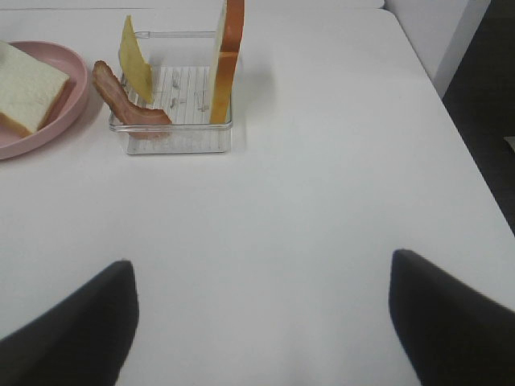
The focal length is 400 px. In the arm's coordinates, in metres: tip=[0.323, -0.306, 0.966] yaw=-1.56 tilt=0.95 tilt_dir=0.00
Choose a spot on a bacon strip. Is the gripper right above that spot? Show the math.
Bacon strip: at (131, 114)
Going straight down, the gripper lands: below the image
Error right in the image ≈ -0.128 m
Error up in the image ≈ 0.267 m
Image right, in the arm's axes = (cos(yaw), sin(yaw)) = (cos(-1.56), sin(-1.56)) = (0.011, -1.000)
Image up, in the arm's axes = (-sin(yaw), cos(yaw)) = (1.000, 0.011)
Move = error right · image right + error up · image up = -0.128 · (0.011, -1.000) + 0.267 · (1.000, 0.011) = (0.266, 0.131) m
Target = tip + move = (0.323, -0.306) + (0.266, 0.131) = (0.589, -0.175) m
Length of the move = √(0.266² + 0.131²) = 0.297 m
Lined up (within 0.02 m)? 0.297 ≥ 0.02, so no
